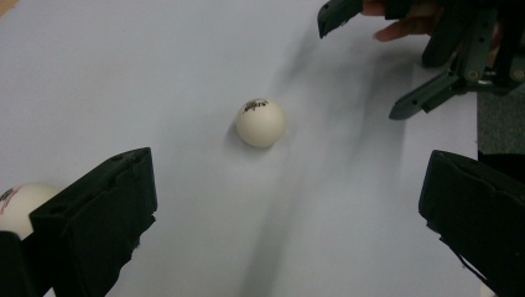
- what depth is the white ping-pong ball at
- 20.3 centimeters
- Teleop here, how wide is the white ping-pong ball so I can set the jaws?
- 3.9 centimeters
